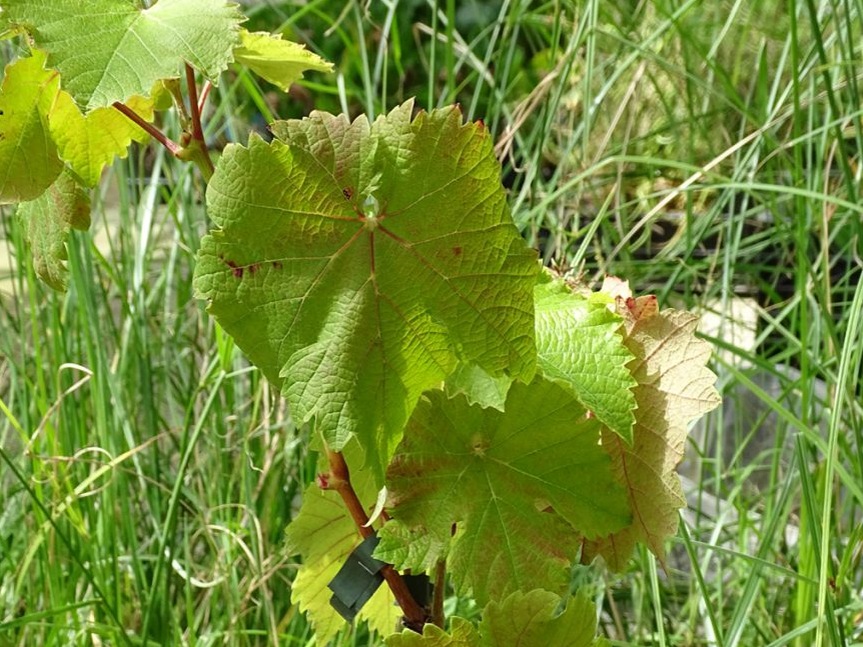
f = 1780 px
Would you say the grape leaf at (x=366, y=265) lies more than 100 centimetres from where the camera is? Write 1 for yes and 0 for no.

0

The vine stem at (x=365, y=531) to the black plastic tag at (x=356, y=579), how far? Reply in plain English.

Going straight from the vine stem at (x=365, y=531) to the black plastic tag at (x=356, y=579) covers 2.2 centimetres.

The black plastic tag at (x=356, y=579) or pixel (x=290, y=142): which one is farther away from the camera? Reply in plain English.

Checking the black plastic tag at (x=356, y=579) against pixel (x=290, y=142), the farther from the camera turns out to be the black plastic tag at (x=356, y=579).

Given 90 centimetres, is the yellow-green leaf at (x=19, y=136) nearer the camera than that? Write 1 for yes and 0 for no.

1

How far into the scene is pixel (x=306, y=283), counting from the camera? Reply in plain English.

Pixel (x=306, y=283) sits 54.4 centimetres from the camera.

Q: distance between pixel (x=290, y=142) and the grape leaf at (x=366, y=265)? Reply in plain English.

As the crow flies, pixel (x=290, y=142) to the grape leaf at (x=366, y=265) is 4.4 centimetres.

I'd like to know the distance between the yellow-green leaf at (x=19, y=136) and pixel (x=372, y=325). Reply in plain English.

Between the yellow-green leaf at (x=19, y=136) and pixel (x=372, y=325), the distance is 15.6 centimetres.

